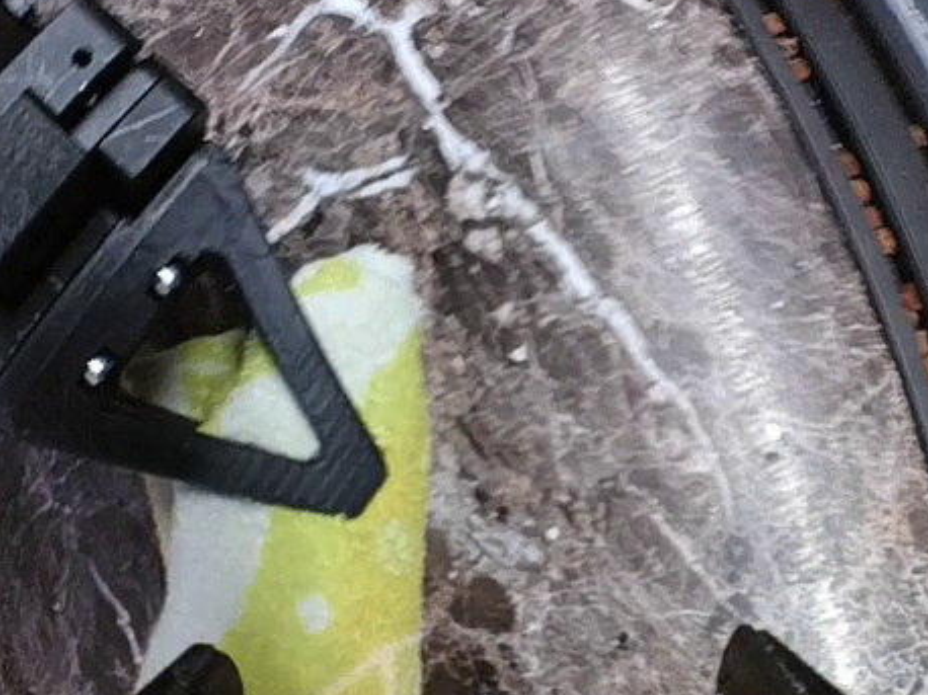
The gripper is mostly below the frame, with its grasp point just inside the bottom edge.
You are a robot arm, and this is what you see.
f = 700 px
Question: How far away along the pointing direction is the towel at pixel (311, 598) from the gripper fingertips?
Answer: About 31 mm along the axis.

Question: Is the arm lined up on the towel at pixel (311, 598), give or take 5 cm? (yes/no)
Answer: yes

